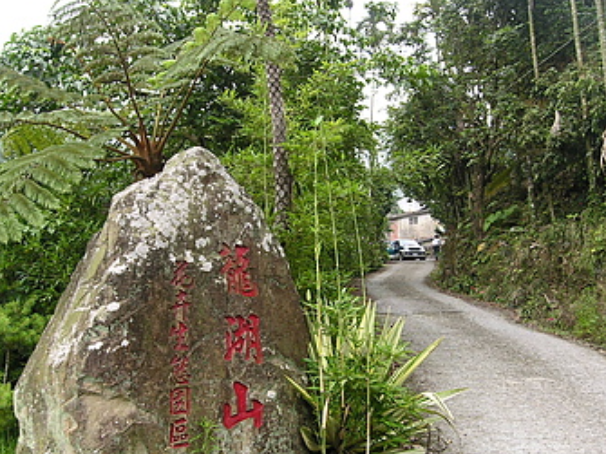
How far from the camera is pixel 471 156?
618 inches

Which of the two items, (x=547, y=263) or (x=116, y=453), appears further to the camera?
(x=547, y=263)

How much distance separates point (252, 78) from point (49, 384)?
222 inches

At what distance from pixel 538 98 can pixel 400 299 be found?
544 cm

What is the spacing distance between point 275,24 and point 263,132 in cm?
107

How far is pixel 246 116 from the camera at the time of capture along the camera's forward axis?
7.01 m

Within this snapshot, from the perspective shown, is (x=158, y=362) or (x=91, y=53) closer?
(x=158, y=362)

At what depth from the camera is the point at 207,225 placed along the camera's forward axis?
4.16 meters

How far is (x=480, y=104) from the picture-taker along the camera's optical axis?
15.9 m

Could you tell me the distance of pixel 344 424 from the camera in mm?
4249

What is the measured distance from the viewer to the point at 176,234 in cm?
400

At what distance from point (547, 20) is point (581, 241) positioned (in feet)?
24.2

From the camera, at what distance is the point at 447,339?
29.3 ft

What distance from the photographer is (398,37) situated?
1643 centimetres

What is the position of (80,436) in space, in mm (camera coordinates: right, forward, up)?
(-1256, 3438, -1183)

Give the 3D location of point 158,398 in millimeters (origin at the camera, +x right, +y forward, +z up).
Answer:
(-854, 3627, -1013)

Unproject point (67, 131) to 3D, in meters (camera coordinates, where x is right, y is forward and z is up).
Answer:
(-1.98, 5.32, 0.80)

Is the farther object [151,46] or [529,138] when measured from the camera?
[529,138]

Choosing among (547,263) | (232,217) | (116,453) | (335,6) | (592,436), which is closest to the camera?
(116,453)

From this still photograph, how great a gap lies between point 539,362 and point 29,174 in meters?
5.97

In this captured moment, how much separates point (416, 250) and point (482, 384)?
82.5ft

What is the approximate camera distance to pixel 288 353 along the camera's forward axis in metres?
4.25

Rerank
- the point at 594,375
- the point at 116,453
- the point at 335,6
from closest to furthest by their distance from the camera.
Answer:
the point at 116,453
the point at 594,375
the point at 335,6
